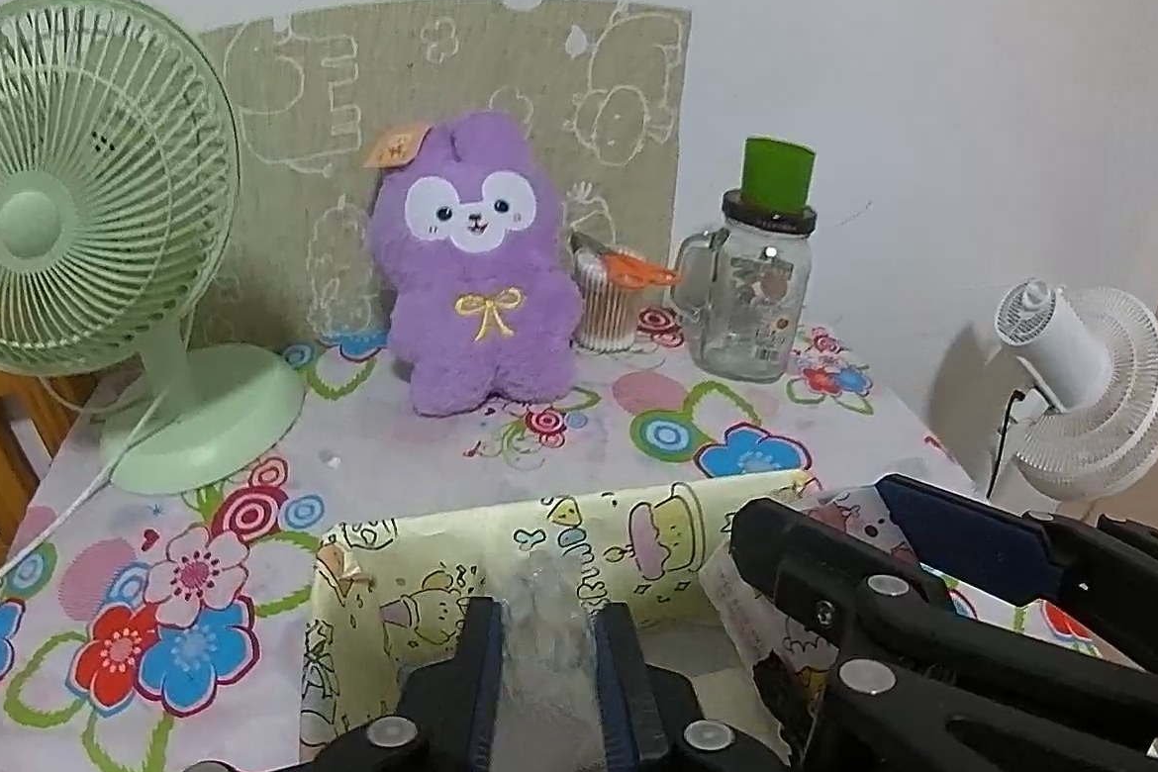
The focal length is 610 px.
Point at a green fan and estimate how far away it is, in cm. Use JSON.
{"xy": [63, 176], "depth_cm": 19.1}
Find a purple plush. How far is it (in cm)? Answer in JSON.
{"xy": [464, 230], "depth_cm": 38.6}
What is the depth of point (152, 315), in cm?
28.3
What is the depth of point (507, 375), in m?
0.42
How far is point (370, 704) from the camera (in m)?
0.20
